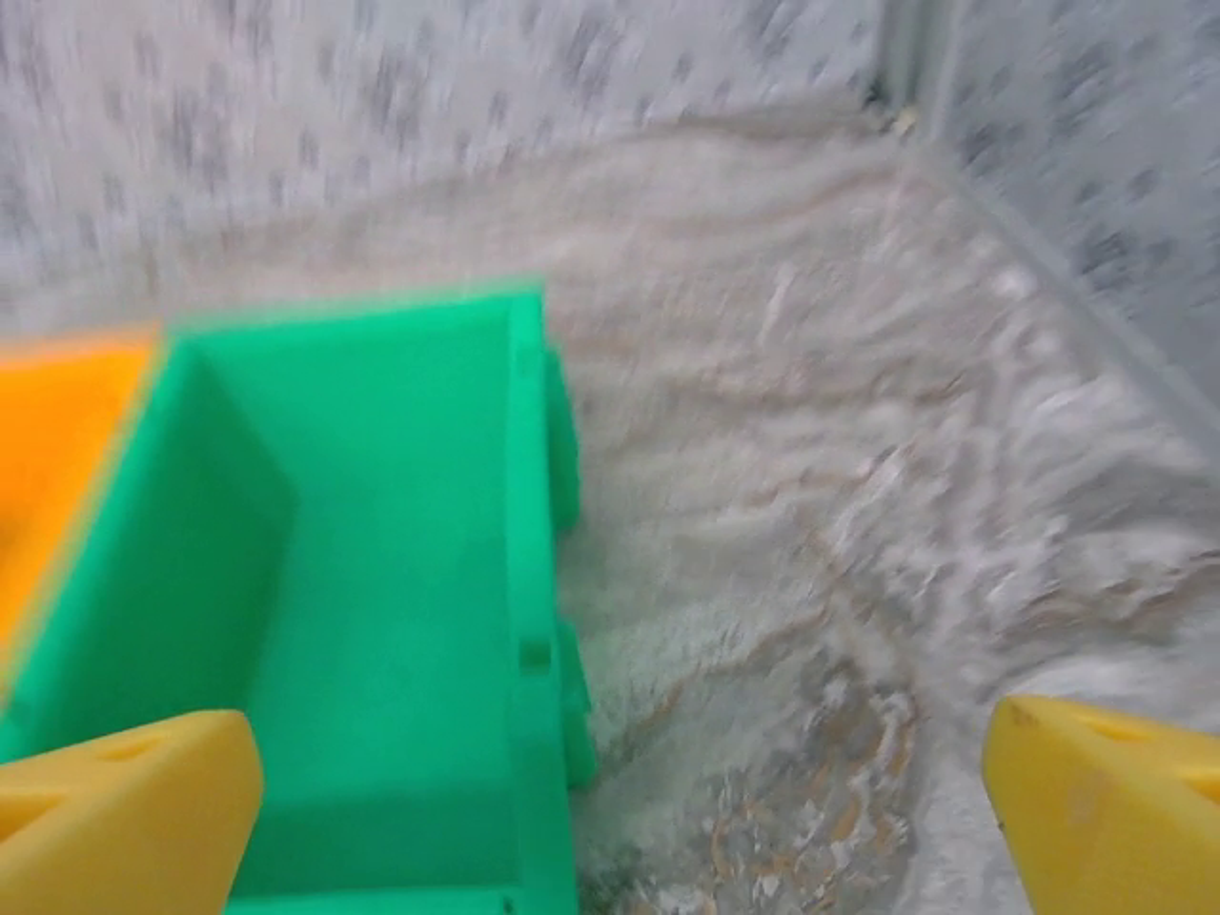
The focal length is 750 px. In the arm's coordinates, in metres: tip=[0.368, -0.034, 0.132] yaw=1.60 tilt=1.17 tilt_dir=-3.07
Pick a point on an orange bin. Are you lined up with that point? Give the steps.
Orange bin: pixel (58, 458)
Where the gripper would land if it went straight down: below the picture
Offset right in the picture: about -0.206 m
Offset up in the picture: about 0.140 m
Picture right, in the arm's axes = (cos(yaw), sin(yaw)) = (cos(1.60), sin(1.60)) = (-0.029, 1.000)
Picture up, in the arm's axes = (-sin(yaw), cos(yaw)) = (-1.000, -0.029)
Move = offset right * picture right + offset up * picture up = -0.206 * (-0.029, 1.000) + 0.140 * (-1.000, -0.029) = (-0.134, -0.210) m
Target = tip + move = (0.368, -0.034) + (-0.134, -0.210) = (0.234, -0.244) m
Distance to move = sqrt((-0.134)^2 + (-0.210)^2) = 0.249 m
Lined up (within 0.02 m)? 0.249 >= 0.02, so no
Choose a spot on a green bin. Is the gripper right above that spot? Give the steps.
Green bin: pixel (382, 630)
Where the gripper would land if it went straight down: below the picture
Offset right in the picture: about -0.090 m
Offset up in the picture: about 0.086 m
Picture right, in the arm's axes = (cos(yaw), sin(yaw)) = (cos(1.60), sin(1.60)) = (-0.029, 1.000)
Picture up, in the arm's axes = (-sin(yaw), cos(yaw)) = (-1.000, -0.029)
Move = offset right * picture right + offset up * picture up = -0.090 * (-0.029, 1.000) + 0.086 * (-1.000, -0.029) = (-0.083, -0.092) m
Target = tip + move = (0.368, -0.034) + (-0.083, -0.092) = (0.285, -0.126) m
Distance to move = sqrt((-0.083)^2 + (-0.092)^2) = 0.124 m
Lined up (within 0.02 m)? 0.124 >= 0.02, so no
